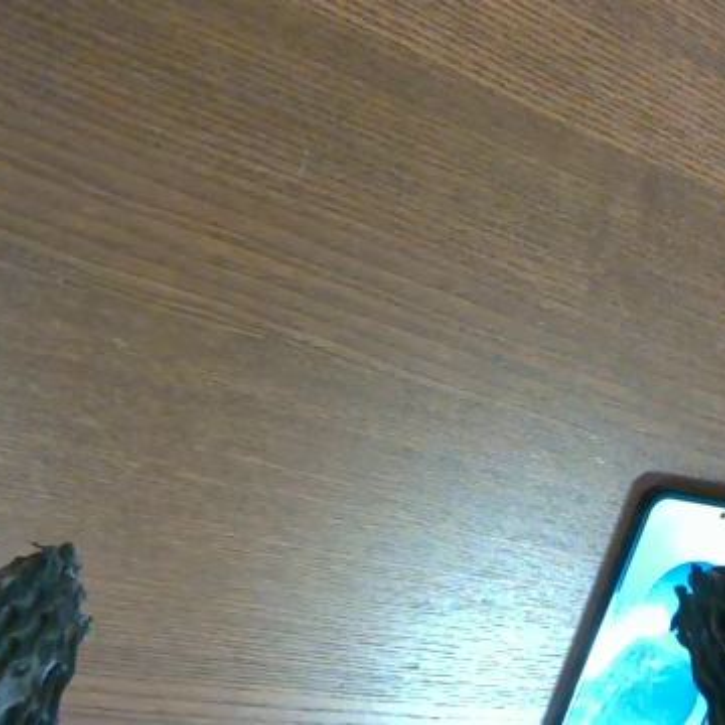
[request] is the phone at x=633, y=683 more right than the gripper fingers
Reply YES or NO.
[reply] YES.
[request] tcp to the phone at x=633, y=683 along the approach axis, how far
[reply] 13.4 cm or so.
